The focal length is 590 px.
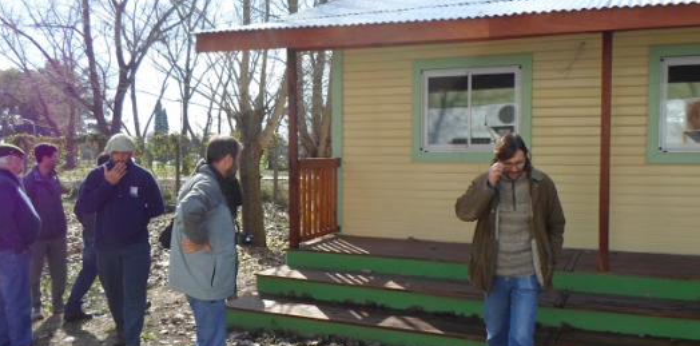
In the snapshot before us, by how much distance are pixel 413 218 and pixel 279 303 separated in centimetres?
208

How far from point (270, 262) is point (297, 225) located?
2.46m

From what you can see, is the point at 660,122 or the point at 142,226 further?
the point at 660,122

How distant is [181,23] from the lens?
47.8ft

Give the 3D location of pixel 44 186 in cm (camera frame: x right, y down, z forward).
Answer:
(-283, 12, 548)

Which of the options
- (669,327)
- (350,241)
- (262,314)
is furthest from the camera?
(350,241)

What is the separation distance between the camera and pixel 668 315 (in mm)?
4310

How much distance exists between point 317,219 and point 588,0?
3673 mm

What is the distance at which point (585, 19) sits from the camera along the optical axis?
4687mm

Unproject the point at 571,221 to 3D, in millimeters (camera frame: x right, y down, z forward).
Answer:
(2356, 513, 6190)

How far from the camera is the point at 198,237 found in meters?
3.29

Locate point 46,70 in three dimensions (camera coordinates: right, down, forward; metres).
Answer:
(-10.85, -3.67, 21.15)

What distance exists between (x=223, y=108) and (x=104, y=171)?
5.92 meters

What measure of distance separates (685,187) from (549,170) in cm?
130

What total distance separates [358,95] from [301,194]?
145 centimetres

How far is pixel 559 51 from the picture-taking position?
6143mm

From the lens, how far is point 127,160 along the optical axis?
179 inches

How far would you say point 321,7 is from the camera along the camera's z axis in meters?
7.75

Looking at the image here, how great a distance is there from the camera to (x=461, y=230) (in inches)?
263

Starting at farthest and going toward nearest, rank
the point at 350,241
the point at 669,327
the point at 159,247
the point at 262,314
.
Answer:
the point at 159,247 → the point at 350,241 → the point at 262,314 → the point at 669,327

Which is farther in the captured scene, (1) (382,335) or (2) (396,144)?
(2) (396,144)

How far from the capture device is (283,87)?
432 inches

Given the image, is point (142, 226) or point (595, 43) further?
point (595, 43)
